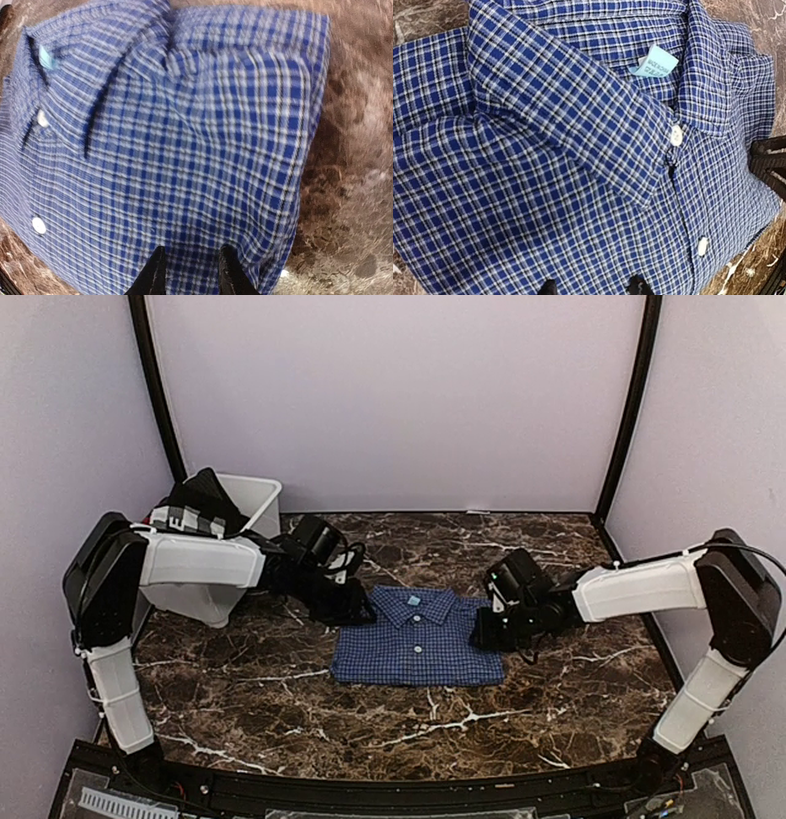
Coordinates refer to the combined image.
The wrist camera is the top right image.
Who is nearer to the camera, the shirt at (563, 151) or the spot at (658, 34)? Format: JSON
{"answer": "shirt at (563, 151)"}
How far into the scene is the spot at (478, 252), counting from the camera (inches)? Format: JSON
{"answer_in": 4.1}
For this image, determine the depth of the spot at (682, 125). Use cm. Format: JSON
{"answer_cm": 15.6}
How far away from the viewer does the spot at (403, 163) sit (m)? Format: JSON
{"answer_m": 0.089}
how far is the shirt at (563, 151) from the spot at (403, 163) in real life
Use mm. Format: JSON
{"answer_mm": 65}
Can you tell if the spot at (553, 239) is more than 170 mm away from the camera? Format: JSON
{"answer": false}
